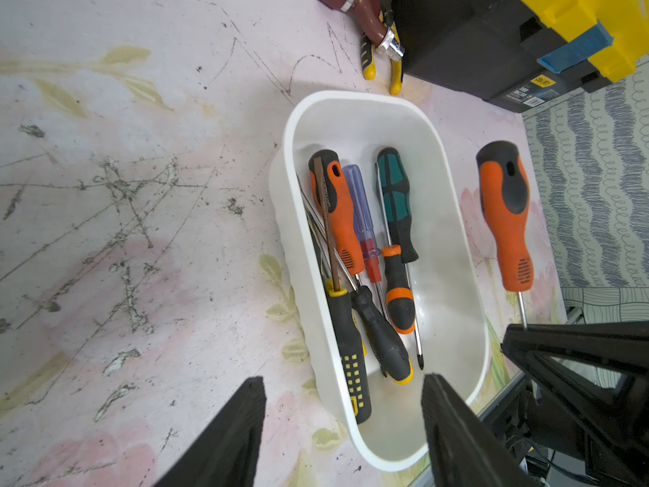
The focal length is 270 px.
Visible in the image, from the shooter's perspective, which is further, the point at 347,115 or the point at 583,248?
the point at 583,248

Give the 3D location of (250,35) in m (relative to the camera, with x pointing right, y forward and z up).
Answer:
(-0.062, 0.236, 0.168)

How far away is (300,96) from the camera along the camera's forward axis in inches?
10.00

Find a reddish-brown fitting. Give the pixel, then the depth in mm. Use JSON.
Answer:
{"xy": [372, 24], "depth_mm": 276}

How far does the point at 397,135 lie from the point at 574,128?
510 mm

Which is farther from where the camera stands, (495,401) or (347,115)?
(495,401)

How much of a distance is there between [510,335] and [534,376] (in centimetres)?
2.4

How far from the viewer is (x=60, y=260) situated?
16.2 centimetres

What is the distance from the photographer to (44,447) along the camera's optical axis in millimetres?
151

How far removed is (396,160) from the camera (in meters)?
0.262

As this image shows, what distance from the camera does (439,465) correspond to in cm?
8.6

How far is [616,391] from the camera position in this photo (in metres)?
0.150

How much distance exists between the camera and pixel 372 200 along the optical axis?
27.7 centimetres

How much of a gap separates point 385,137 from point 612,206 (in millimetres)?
533

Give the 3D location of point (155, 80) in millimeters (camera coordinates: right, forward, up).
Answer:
(-116, 195, 106)

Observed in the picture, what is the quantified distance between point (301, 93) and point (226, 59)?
6.6 cm

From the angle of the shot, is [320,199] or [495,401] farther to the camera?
[495,401]

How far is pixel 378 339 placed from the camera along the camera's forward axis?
23.1 centimetres
